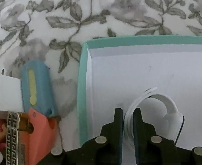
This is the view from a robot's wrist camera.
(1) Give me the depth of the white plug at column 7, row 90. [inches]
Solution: About 5.1 inches.
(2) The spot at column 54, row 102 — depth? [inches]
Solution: About 5.6 inches.
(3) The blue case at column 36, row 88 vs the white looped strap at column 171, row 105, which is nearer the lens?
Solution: The white looped strap.
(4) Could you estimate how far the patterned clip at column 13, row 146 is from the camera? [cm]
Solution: About 10.5 centimetres.
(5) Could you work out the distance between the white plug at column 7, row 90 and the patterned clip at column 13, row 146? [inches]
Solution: About 2.3 inches.
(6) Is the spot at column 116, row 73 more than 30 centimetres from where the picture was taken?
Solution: No.
